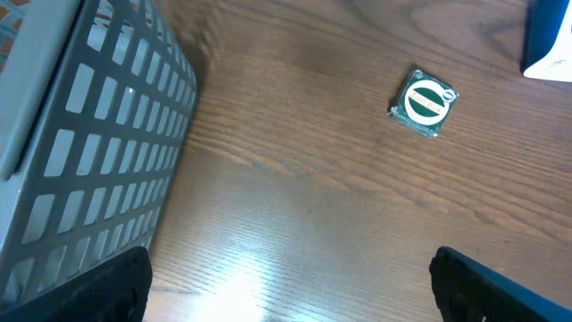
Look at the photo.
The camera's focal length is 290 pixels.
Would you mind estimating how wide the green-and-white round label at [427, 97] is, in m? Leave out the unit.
0.056

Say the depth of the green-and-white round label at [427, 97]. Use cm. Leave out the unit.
35.8

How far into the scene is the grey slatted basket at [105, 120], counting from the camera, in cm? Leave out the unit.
18.8

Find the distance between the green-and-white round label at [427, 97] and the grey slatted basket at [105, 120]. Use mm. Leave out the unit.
341

